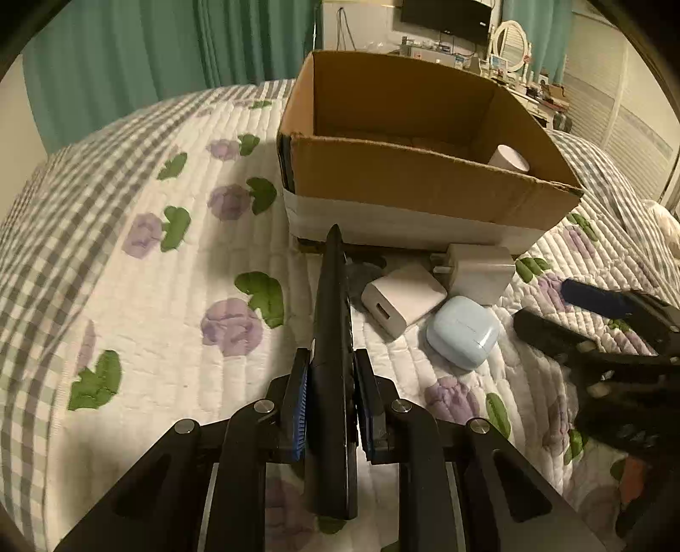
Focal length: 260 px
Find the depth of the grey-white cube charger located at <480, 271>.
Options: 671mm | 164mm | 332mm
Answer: 164mm
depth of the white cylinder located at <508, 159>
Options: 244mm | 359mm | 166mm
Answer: 166mm
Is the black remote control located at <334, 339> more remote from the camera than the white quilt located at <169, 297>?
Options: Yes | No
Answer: No
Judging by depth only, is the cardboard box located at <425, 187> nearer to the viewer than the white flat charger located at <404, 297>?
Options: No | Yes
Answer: Yes
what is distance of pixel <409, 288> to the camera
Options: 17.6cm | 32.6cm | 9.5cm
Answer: 17.6cm
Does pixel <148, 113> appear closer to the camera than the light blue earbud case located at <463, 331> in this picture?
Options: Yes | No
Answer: No
